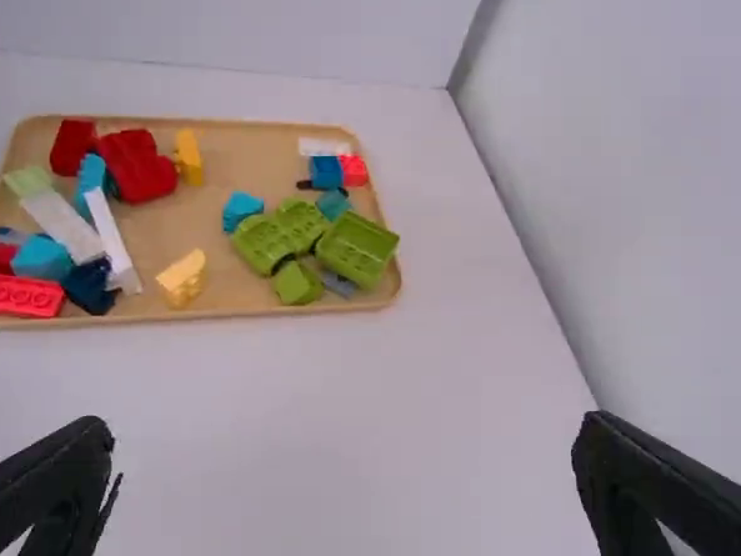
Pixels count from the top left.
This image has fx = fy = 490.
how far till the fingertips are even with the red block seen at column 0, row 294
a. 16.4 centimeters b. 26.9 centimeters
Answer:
b. 26.9 centimeters
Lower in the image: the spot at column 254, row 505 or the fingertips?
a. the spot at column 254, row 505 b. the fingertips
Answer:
a. the spot at column 254, row 505
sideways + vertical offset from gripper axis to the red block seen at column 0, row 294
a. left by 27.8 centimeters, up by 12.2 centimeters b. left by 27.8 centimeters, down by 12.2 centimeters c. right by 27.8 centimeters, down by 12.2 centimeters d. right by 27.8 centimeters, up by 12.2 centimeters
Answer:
b. left by 27.8 centimeters, down by 12.2 centimeters
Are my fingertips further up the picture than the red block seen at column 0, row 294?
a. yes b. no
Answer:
b. no
